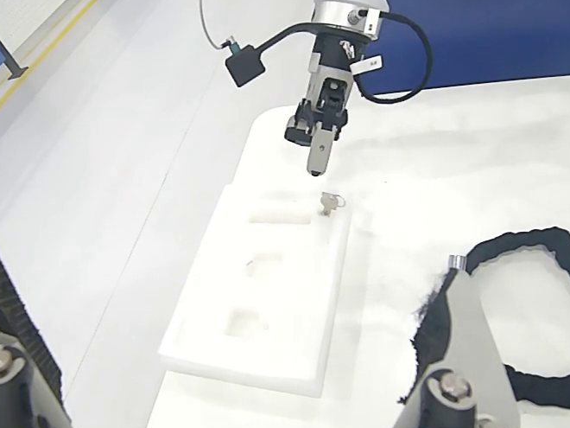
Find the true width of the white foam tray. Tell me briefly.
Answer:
I'd estimate 20.4 cm.
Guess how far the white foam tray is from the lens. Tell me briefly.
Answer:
Somewhere near 53.3 cm.
